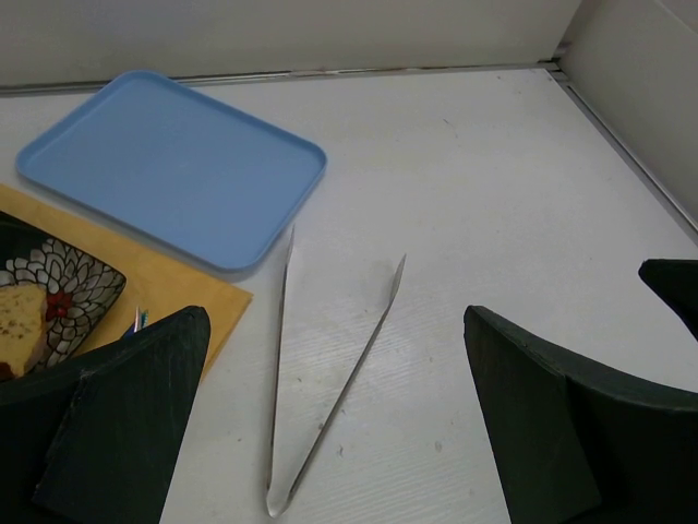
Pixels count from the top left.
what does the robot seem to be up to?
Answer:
it looks like it may be about to do a food-serving task, maybe moving the food with a utensil, though nothing is being held yet.
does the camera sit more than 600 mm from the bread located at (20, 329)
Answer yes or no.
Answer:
no
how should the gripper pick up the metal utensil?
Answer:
grab it across both thin arms and squeeze gently so they close together without bending.
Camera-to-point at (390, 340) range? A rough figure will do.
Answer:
435 mm
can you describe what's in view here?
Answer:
a white surface with a light blue tray at the back left and a pair of long metal tongs lying open near the middle. on the left there's a dark flower-patterned plate with a piece of bread-like food on it, resting on something flat and yellow-orange. dark gripper parts stick in from the bottom and right edges.
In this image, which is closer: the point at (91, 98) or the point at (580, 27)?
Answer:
the point at (91, 98)
